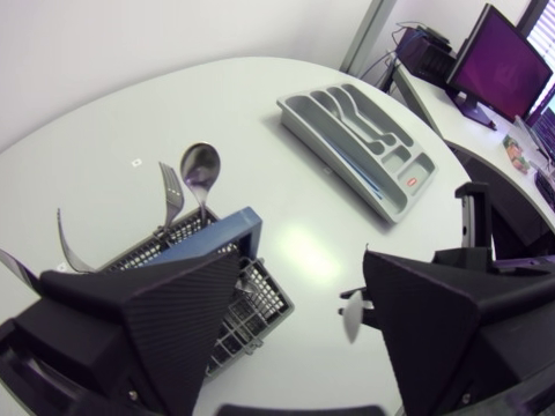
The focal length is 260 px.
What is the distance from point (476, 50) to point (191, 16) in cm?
109.4

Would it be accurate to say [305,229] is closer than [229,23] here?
Yes

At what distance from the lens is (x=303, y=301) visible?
37.2 cm

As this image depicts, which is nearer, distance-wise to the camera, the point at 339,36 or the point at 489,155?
the point at 489,155

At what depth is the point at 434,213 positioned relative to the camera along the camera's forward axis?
21.20 inches

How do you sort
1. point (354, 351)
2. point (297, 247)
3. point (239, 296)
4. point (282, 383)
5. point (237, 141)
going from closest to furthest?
point (239, 296)
point (282, 383)
point (354, 351)
point (297, 247)
point (237, 141)

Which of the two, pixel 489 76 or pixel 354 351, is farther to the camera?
pixel 489 76

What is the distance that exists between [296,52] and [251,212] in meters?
0.960

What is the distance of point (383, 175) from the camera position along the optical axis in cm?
51.5

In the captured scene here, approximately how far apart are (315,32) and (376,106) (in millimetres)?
506

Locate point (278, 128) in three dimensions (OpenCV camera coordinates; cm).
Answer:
(0.0, -17.6, 56.5)

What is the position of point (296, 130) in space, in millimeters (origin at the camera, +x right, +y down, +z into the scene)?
(40, -168, 546)

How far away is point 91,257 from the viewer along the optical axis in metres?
0.323

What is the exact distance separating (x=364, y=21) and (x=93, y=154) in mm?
875

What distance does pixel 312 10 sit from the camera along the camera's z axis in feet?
2.500

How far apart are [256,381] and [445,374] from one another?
0.320 m

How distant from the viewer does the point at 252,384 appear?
290 mm

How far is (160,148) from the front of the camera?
0.462 metres

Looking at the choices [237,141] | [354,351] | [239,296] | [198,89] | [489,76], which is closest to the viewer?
[239,296]

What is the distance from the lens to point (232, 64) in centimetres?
68.8

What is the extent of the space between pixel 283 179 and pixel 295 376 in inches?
13.30

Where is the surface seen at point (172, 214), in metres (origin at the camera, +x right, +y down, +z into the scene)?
(-0.105, 0.008, 0.248)

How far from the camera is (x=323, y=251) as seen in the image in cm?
42.5
